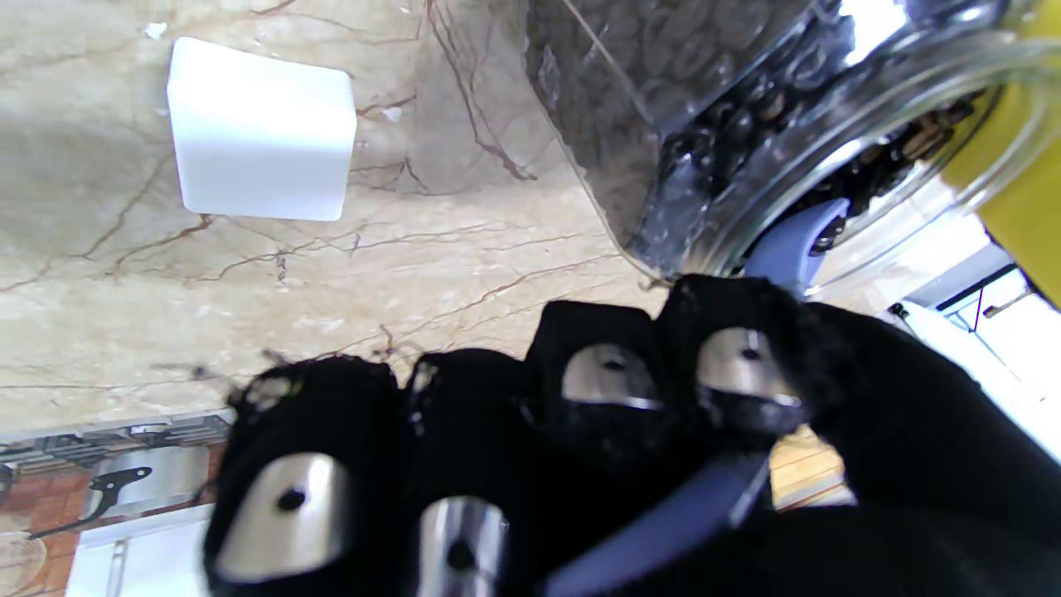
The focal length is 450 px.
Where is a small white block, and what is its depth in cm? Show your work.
Location: (263, 117)
Edges: (243, 215), (269, 59)
Size in pixels = √((269 - 243)² + (215 - 59)²) = 158 px
Actual size ≈ 6.1 cm
Distance from the camera = focal length · actual size / size in pixels = 450 · 6.1 / 158 = 17.4 cm
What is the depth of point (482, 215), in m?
0.274
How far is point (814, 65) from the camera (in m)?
0.094
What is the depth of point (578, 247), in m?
0.334
